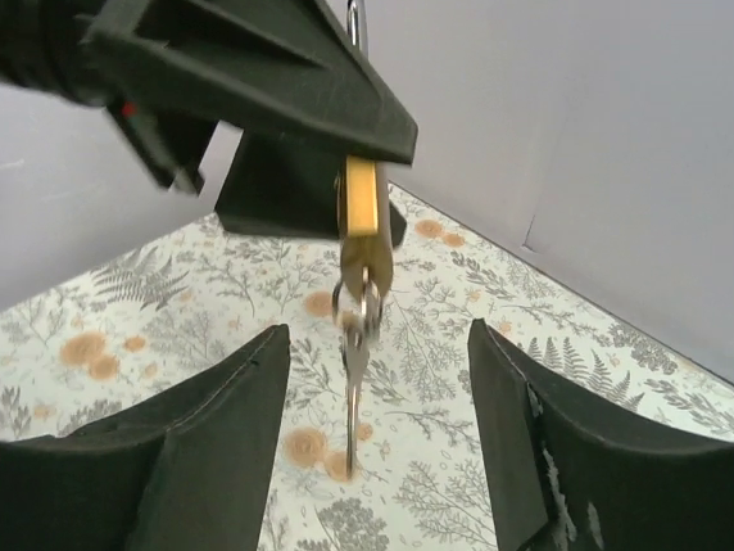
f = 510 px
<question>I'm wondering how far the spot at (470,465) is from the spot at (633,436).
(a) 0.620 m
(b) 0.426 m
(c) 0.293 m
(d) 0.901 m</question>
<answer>(b)</answer>
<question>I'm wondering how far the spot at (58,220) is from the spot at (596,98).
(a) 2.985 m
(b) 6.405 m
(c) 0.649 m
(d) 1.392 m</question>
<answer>(c)</answer>
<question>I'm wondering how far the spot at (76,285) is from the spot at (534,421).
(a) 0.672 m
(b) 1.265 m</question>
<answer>(a)</answer>
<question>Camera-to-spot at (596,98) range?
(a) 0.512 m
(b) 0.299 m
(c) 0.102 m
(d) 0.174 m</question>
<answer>(a)</answer>
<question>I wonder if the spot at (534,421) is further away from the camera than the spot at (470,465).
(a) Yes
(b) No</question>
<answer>(b)</answer>
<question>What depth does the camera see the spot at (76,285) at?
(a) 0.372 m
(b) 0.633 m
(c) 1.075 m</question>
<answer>(b)</answer>
